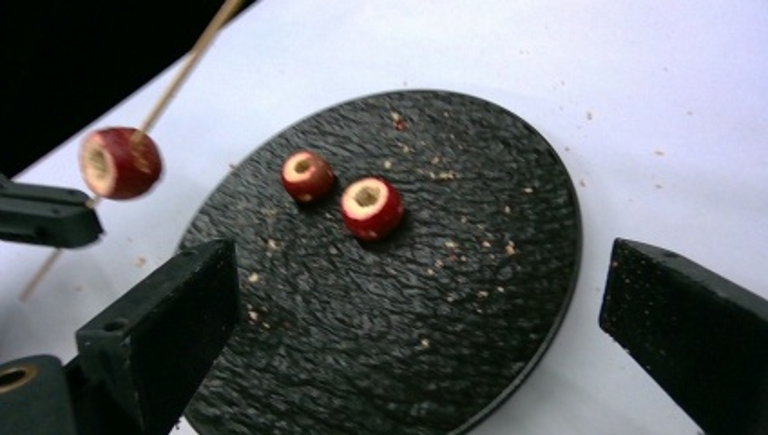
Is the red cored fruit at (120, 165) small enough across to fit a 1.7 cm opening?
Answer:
no
